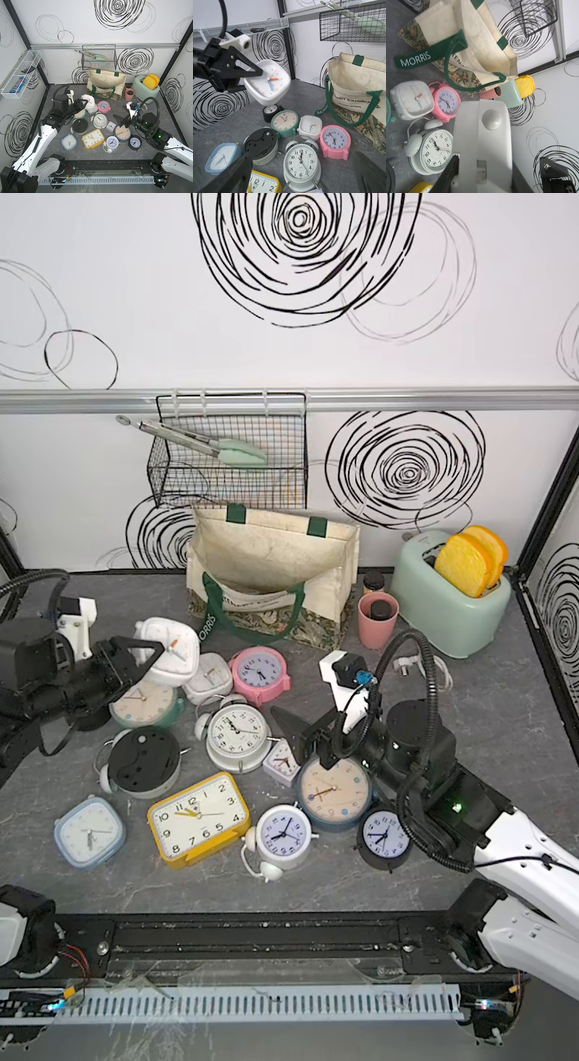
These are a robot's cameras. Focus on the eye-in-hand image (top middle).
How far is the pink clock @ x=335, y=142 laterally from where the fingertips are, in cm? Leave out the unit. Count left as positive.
-11.1
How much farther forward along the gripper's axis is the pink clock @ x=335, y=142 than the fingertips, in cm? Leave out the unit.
20.7
